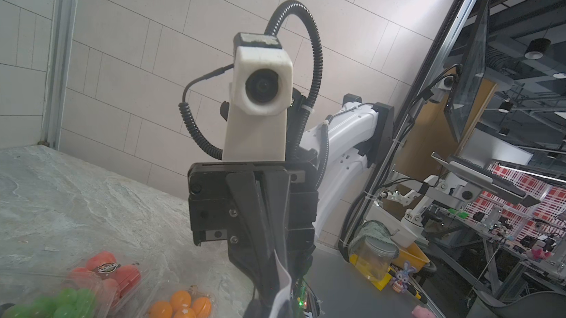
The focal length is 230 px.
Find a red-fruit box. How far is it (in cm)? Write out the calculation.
Pixel: (123, 273)
Edges: (91, 254), (134, 294)
Size in pixels = sqrt((134 - 91)**2 + (294 - 254)**2) = 59 px
Real size ~ 9.0 cm
Distance = focal length * real size / size in pixels = 230 * 9.0 / 59 = 35.1 cm
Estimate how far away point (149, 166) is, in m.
0.737
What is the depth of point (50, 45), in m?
0.613
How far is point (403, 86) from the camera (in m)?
0.651
